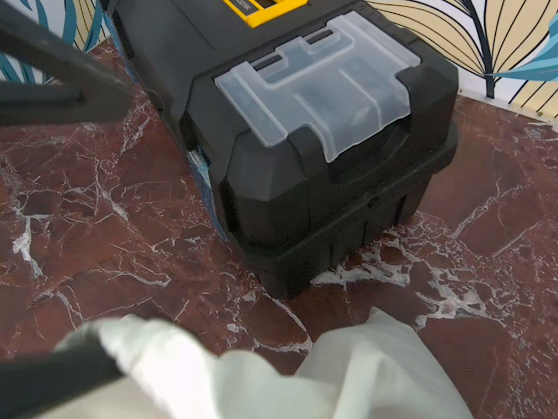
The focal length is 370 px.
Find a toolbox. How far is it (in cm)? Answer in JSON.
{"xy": [302, 98], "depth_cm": 25.2}
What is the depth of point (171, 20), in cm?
32.7
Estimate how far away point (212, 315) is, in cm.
36.4
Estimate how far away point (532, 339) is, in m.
0.326
